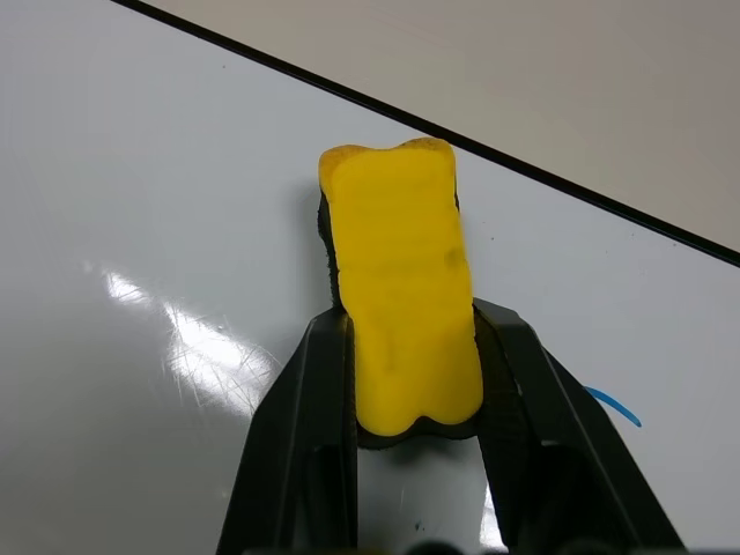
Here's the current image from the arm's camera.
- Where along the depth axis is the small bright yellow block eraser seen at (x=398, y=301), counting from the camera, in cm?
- Roughly 9.2 cm from the viewpoint.
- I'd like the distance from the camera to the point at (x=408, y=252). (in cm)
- Approximately 9.6 cm.
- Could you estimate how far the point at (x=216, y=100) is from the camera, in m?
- Close to 0.136 m.
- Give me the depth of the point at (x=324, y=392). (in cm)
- Depth: 6.9 cm.
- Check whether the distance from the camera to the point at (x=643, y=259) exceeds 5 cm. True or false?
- True
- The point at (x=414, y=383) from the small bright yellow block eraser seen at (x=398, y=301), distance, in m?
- They're about 0.016 m apart.
